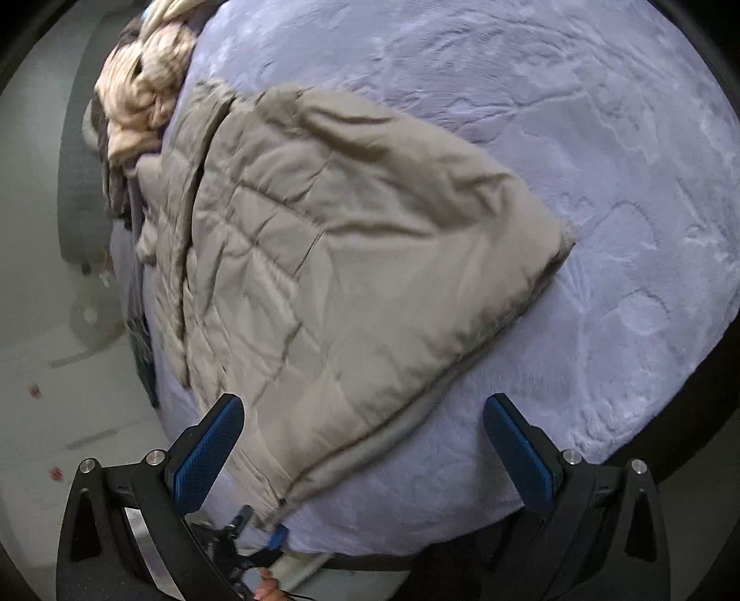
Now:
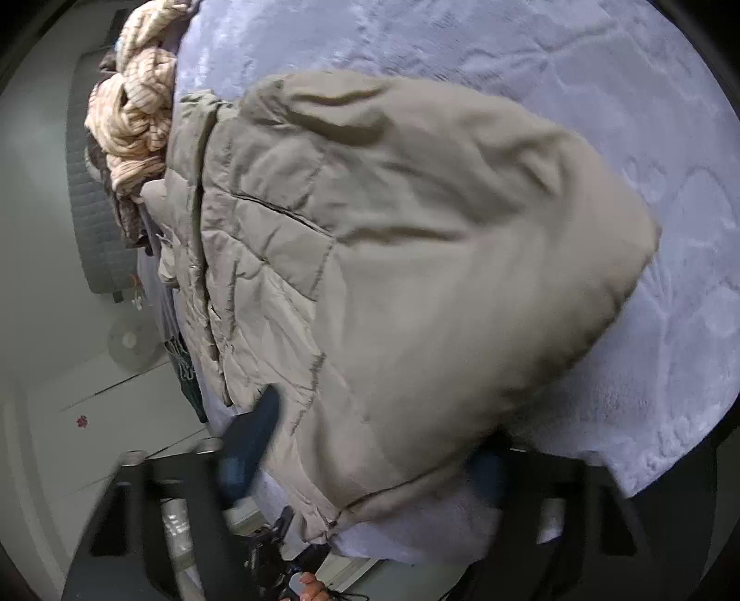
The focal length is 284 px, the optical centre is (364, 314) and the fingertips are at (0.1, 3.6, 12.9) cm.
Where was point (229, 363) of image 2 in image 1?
[197, 340]
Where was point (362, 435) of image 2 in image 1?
[332, 392]
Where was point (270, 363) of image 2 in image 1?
[243, 336]
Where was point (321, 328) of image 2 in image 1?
[302, 301]
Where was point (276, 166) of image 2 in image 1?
[280, 163]
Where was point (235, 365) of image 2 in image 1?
[203, 342]
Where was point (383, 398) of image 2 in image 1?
[357, 355]
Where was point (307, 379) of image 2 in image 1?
[278, 350]
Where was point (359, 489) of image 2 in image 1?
[322, 447]
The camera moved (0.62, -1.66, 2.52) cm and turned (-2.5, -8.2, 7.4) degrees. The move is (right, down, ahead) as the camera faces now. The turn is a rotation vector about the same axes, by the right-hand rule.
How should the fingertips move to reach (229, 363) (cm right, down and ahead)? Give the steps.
Match in image 1: (197, 340)
Lens distortion: too large to triangulate
Estimated depth ≈ 30.3 cm
Right of the camera ≈ -15.7 cm
Down from the camera ≈ 5.7 cm
Offset = (right, down, depth) − fingertips = (-15.7, 5.7, 30.3) − (0.1, 3.6, 12.9) = (-15.8, 2.1, 17.4) cm
Between the fingers? no
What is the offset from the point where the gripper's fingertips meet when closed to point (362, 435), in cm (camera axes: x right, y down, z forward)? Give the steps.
Match in image 1: (332, 392)
Lens distortion: too large to triangulate
Estimated depth ≈ 11.3 cm
Right of the camera ≈ -0.1 cm
Down from the camera ≈ 5.1 cm
Offset = (right, down, depth) − fingertips = (-0.1, 5.1, 11.3) − (0.1, 3.6, 12.9) = (-0.2, 1.5, -1.6) cm
Between the fingers? maybe
